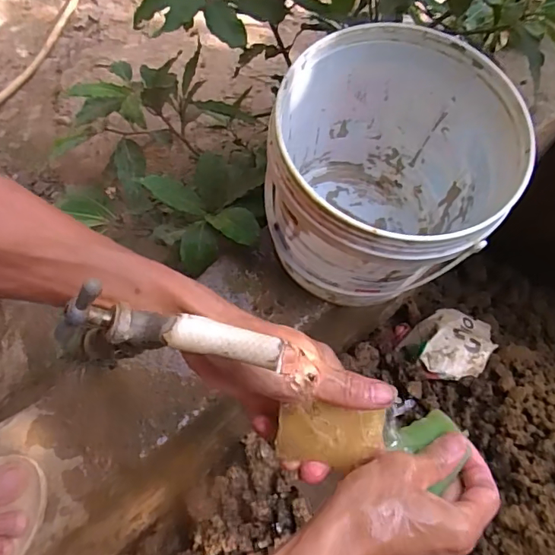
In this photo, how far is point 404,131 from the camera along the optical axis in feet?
1.63

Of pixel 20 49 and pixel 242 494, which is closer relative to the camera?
pixel 242 494

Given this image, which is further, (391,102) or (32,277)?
(391,102)

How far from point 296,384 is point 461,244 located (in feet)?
0.54

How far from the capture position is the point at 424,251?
35.3cm

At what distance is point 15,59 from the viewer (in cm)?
113.1

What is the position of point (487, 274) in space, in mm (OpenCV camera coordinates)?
(427, -4, 1019)

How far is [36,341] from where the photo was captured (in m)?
0.75

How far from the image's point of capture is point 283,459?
13.65 inches

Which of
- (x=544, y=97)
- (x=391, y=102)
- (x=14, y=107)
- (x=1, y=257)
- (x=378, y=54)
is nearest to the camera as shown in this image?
(x=1, y=257)

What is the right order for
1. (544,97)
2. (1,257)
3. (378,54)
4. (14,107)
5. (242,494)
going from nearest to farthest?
(1,257) < (378,54) < (544,97) < (242,494) < (14,107)

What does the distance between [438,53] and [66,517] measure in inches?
19.50

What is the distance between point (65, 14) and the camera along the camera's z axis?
1169 millimetres

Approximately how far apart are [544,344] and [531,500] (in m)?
0.36

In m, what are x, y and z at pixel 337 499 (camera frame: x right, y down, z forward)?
(0.037, 0.140, 0.306)

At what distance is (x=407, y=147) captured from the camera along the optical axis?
0.51 metres

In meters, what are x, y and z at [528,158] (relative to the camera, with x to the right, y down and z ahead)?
(0.184, -0.087, 0.372)

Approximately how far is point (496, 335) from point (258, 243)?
0.71m

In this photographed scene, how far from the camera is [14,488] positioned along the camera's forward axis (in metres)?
0.40

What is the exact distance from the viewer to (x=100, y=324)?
0.27 m

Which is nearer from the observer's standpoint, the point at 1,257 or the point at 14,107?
the point at 1,257

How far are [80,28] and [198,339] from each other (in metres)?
1.16

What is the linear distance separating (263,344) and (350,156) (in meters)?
0.34
